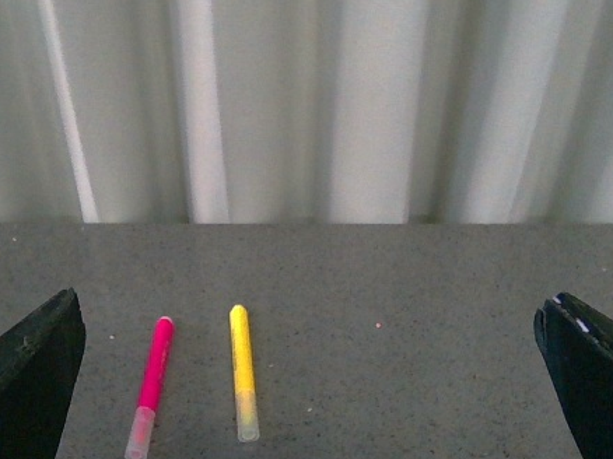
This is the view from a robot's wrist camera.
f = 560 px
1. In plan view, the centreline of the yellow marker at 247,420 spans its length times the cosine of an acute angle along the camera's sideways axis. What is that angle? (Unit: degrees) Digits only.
80
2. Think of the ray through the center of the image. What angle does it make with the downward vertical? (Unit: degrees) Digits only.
57
